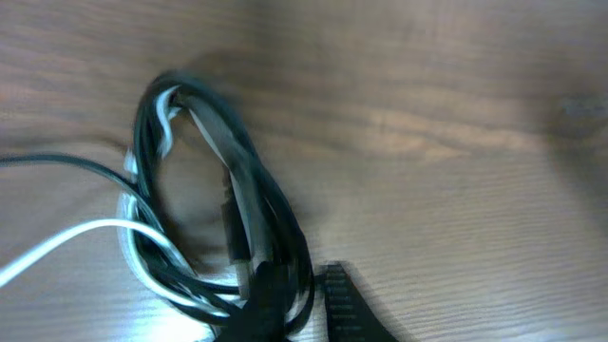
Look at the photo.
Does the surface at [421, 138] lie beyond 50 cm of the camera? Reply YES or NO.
NO

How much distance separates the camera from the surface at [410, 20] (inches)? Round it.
It's 9 in away.

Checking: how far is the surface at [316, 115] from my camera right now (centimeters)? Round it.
About 21 cm.

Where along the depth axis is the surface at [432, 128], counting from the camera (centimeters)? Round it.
23 cm.

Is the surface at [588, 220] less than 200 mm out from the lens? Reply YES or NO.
NO

